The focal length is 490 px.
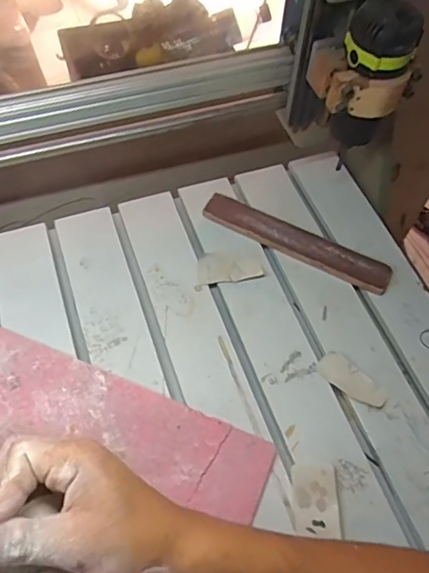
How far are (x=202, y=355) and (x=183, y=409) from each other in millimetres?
81

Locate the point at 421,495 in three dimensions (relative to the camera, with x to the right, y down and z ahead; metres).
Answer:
(0.253, 0.256, 0.590)

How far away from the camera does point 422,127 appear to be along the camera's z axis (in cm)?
135.6

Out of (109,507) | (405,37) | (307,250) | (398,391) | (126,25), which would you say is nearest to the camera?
(109,507)

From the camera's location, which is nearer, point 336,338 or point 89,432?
point 89,432

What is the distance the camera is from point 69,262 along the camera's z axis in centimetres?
75.0

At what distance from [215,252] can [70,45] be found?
544 mm

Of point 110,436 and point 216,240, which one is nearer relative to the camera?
point 110,436

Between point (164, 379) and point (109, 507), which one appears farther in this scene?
point (164, 379)

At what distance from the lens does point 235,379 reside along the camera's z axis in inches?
25.98

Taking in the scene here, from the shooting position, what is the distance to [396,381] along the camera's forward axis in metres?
0.661

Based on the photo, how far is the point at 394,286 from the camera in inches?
28.82

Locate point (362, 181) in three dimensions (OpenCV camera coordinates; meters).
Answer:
(0.245, -0.173, 0.813)

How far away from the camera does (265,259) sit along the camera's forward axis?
2.477 feet

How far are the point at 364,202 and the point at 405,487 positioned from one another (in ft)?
1.443

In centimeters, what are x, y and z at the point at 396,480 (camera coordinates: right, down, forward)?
(22.6, 24.2, 60.2)

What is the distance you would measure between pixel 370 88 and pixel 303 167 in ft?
0.841

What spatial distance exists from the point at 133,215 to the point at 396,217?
101.4 cm

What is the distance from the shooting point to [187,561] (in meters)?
0.285

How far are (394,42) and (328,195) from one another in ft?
0.918

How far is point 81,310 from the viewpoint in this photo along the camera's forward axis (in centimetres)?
71.2

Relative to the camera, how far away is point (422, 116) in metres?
1.325

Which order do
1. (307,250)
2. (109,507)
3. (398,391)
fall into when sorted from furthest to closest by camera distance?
1. (307,250)
2. (398,391)
3. (109,507)
